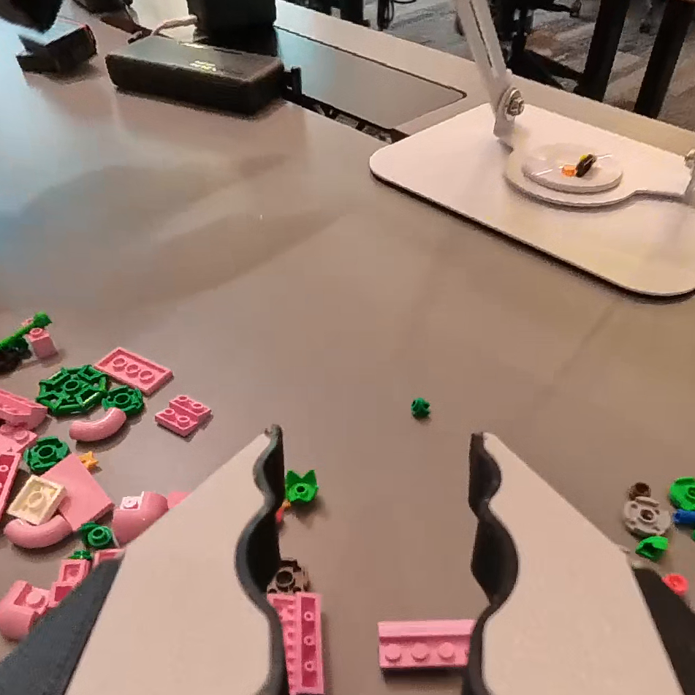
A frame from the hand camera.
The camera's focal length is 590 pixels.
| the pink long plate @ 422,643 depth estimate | 6.4 inches |
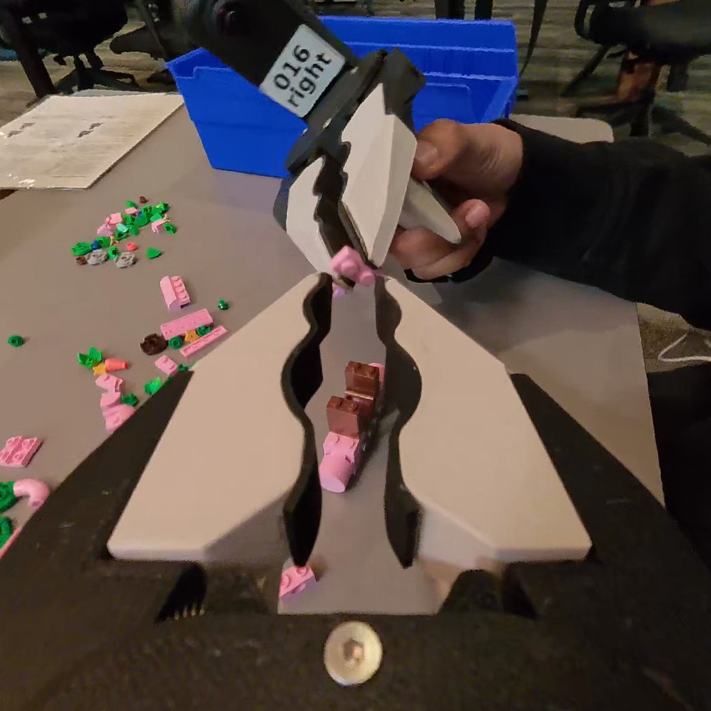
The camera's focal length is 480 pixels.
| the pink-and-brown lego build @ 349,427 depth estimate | 9.0 inches |
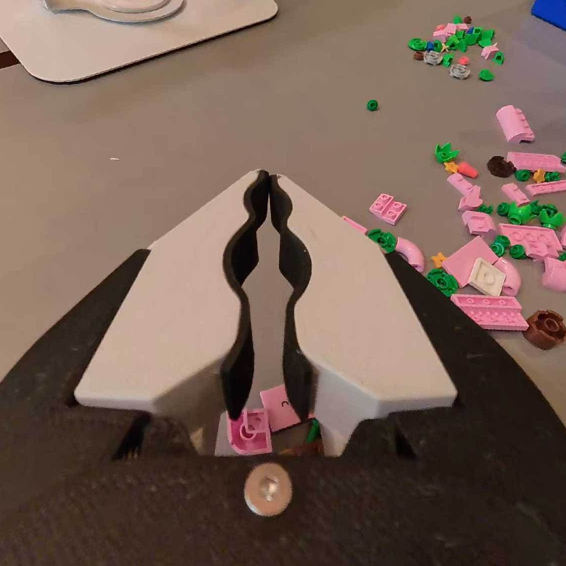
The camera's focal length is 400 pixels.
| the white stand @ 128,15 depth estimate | 11.8 inches |
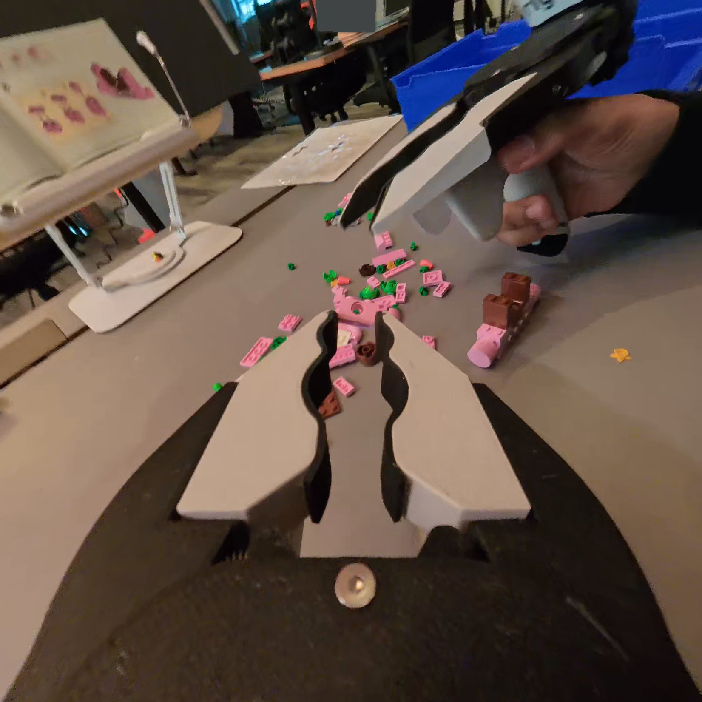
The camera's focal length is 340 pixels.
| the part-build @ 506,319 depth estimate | 8.2 inches |
